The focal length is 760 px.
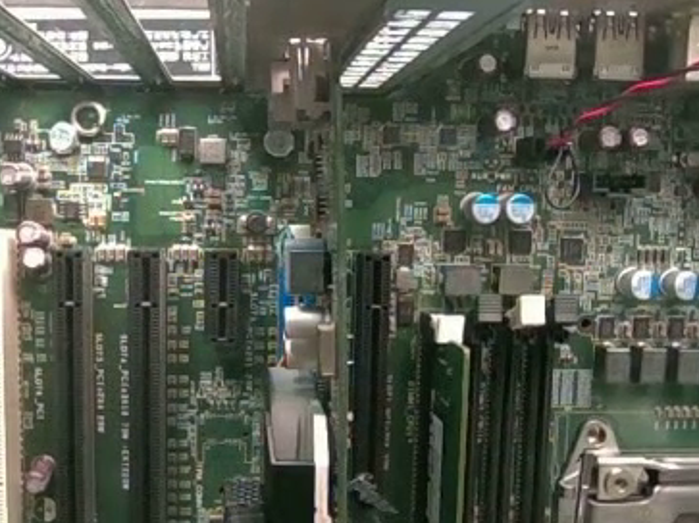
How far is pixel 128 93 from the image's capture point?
0.201m

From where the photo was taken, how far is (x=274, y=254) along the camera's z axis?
8.25 inches

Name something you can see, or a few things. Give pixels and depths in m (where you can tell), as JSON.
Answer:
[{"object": "green motherboard", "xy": [210, 435], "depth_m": 0.211}, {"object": "gpu", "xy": [299, 516]}]

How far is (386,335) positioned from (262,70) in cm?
7.9

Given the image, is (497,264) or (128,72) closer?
(128,72)

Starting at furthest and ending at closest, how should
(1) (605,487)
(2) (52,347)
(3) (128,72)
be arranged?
1. (1) (605,487)
2. (2) (52,347)
3. (3) (128,72)

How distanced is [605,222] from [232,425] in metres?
0.120

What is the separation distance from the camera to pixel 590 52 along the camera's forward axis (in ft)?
0.666

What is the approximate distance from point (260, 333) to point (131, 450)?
4.9 cm

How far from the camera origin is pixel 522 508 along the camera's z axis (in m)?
0.223

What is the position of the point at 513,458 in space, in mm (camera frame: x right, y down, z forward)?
(46, 56, 222)

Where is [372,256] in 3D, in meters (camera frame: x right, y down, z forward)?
(0.006, -0.001, 0.207)

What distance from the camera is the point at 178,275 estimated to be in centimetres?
20.6

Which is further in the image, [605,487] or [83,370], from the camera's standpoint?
[605,487]

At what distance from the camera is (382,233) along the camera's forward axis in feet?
0.700

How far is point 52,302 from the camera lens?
19.9 cm

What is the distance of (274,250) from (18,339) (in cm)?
7.4

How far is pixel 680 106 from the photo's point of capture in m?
0.219
